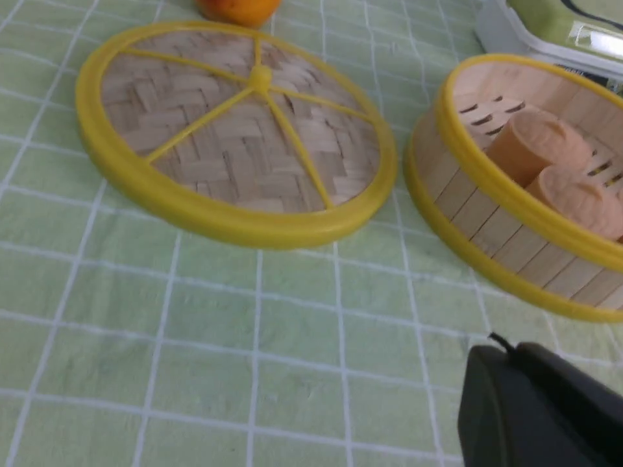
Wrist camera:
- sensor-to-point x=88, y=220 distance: 31 cm
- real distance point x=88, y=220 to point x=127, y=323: 7 cm
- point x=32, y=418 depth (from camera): 24 cm
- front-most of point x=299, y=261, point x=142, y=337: point x=142, y=337
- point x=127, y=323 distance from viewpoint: 28 cm
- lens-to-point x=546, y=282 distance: 38 cm
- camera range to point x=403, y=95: 52 cm
